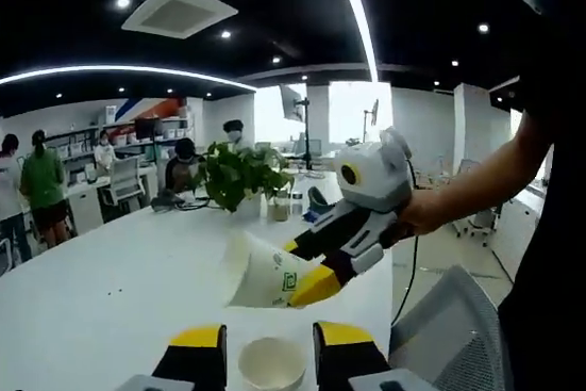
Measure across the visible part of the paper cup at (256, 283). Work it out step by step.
True span ≈ 5.8 cm
Edge pixels: (246, 306), (274, 246)
Apparent span = √((274 − 246)² + (306 − 246)²) = 66 px
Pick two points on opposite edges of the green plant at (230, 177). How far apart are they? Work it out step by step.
True span ≈ 33.9 cm
Edge pixels: (197, 173), (285, 184)
Apparent span = √((285 − 197)² + (184 − 173)²) = 89 px
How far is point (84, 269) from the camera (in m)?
0.539
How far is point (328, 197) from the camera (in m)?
1.192
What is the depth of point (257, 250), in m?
0.185
